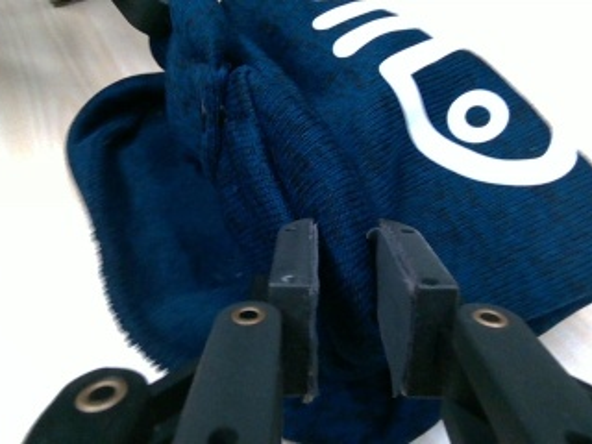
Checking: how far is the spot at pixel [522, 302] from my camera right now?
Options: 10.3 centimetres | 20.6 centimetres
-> 10.3 centimetres
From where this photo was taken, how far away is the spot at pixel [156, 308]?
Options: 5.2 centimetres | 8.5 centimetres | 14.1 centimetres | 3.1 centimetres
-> 14.1 centimetres
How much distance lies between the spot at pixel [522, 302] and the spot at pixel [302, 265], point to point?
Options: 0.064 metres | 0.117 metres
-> 0.064 metres
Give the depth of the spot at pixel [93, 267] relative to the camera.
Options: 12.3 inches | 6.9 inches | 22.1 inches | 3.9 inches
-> 6.9 inches
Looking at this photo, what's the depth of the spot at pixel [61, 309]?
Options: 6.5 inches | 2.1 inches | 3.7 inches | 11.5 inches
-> 6.5 inches
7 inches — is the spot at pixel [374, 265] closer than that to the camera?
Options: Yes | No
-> Yes
